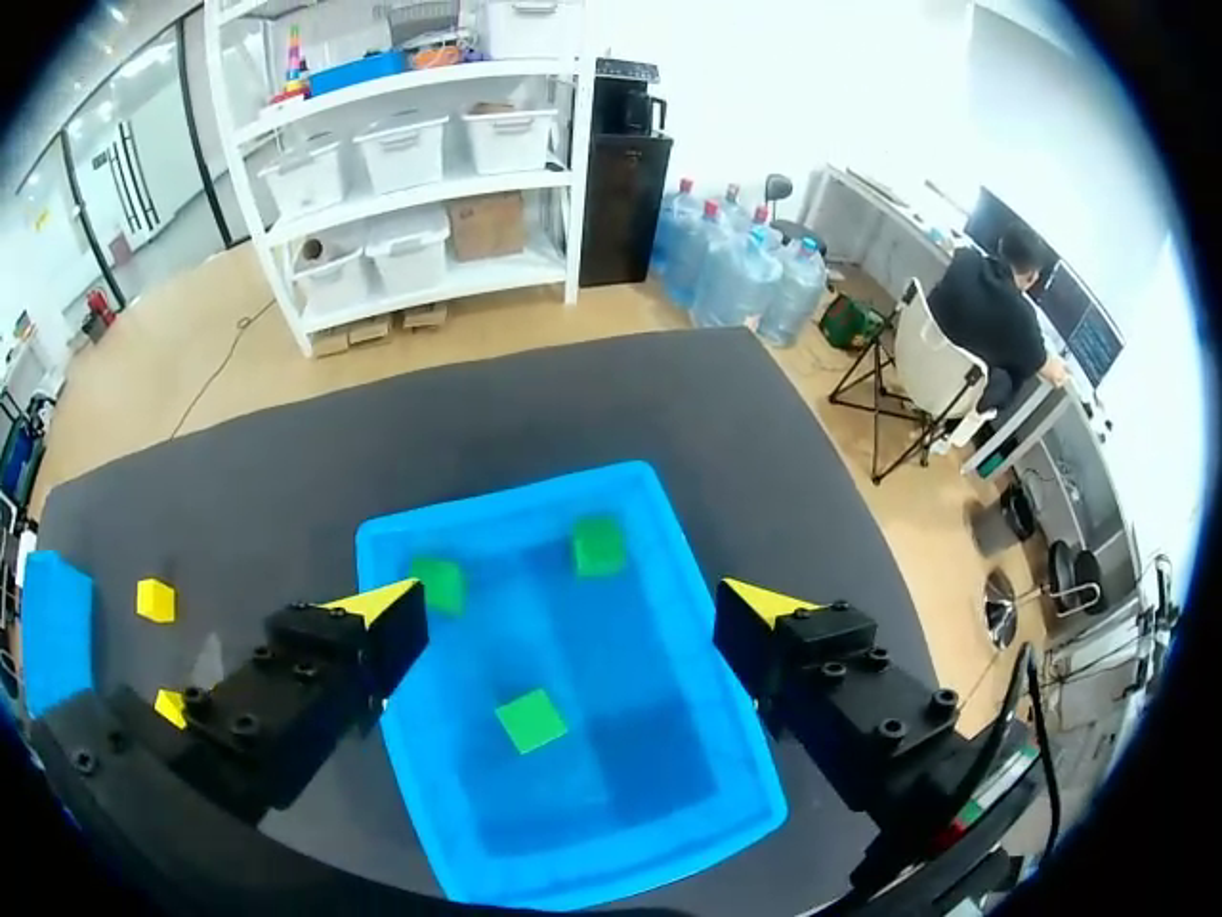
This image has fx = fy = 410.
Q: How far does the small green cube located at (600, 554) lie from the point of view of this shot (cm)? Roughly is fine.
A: 24 cm
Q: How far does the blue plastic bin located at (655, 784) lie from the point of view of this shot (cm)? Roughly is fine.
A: 18 cm
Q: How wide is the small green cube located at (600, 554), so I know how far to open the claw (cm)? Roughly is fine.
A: 3 cm
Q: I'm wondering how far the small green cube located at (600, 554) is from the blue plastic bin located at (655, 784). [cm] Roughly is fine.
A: 16 cm
